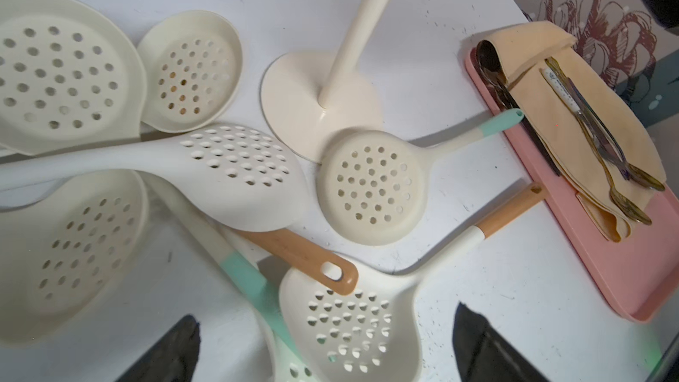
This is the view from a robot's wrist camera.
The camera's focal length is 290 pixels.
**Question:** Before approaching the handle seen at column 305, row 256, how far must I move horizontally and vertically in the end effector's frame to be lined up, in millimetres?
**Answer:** left 16 millimetres, down 64 millimetres

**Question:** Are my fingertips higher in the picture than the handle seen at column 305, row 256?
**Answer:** no

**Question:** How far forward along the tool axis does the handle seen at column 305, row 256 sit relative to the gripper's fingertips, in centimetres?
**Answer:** 9.5 centimetres

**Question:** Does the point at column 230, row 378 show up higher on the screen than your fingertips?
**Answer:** no

